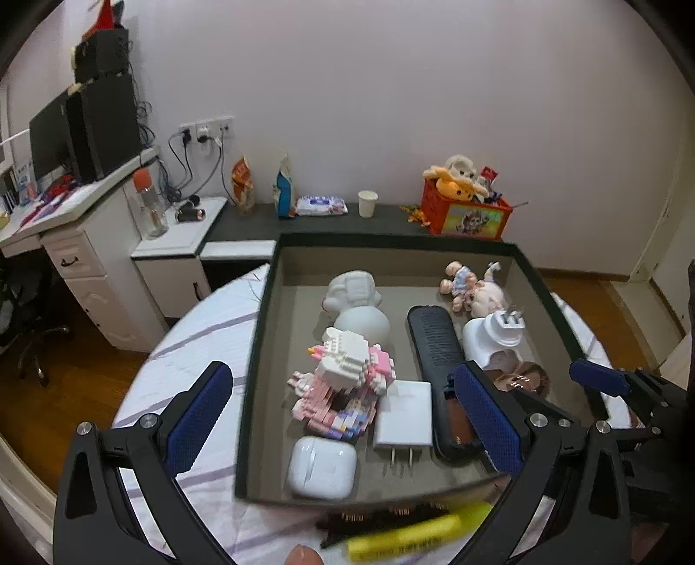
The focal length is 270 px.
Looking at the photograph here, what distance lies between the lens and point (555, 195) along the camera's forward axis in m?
1.073

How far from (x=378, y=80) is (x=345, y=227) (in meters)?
0.588

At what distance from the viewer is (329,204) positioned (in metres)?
1.020

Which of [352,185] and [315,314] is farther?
[352,185]

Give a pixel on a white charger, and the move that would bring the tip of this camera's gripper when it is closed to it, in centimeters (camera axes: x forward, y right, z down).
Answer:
(404, 420), offset (3.4, 4.4, 5.8)

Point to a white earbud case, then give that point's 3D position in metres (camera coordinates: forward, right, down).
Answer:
(322, 467), at (0.141, -0.012, 0.115)

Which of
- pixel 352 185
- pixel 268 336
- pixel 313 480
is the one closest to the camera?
pixel 313 480

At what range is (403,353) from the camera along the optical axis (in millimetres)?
231

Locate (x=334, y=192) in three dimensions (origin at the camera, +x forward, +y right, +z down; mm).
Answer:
(1081, -29, -392)

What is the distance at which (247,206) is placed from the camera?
98.6 cm

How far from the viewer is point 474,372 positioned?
0.310ft

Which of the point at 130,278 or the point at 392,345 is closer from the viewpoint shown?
the point at 392,345

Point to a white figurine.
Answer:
(356, 304)

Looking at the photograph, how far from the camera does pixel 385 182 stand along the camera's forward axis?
106.0 cm

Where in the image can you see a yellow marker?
(413, 537)

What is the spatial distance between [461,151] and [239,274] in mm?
1019

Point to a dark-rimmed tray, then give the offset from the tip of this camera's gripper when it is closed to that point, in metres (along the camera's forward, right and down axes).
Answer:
(256, 348), offset (0.043, -0.058, 0.008)

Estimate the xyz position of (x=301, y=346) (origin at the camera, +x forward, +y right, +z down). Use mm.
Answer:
(231, -36, 53)

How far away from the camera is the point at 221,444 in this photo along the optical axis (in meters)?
0.162

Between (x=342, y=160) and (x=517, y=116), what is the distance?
830mm

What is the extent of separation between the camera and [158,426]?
6.1 centimetres

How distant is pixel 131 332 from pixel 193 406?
3.684 feet
